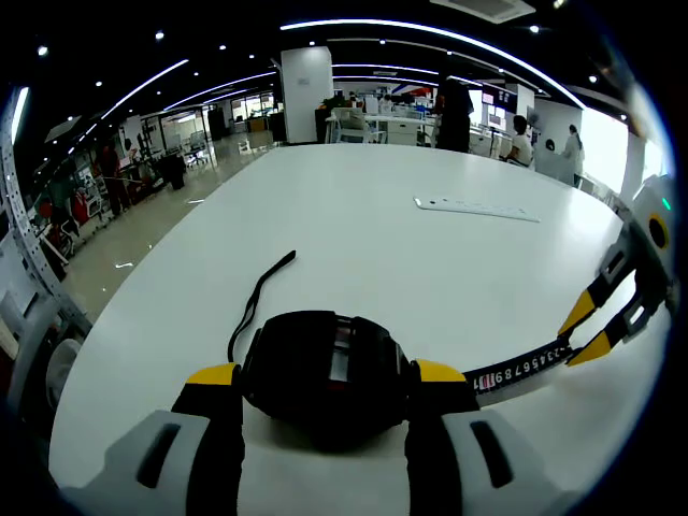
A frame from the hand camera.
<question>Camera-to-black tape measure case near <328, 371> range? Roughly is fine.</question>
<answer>0.08 m</answer>
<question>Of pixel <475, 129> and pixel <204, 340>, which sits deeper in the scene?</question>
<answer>Pixel <475, 129></answer>
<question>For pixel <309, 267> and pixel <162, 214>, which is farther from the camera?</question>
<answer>Pixel <162, 214></answer>
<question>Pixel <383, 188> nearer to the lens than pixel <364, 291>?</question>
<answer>No</answer>
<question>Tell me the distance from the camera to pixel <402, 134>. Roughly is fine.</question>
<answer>2.54 m</answer>
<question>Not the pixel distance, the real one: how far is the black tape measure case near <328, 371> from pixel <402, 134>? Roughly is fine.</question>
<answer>3.12 m</answer>
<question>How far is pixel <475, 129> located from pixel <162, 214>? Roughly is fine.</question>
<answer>4.63 m</answer>
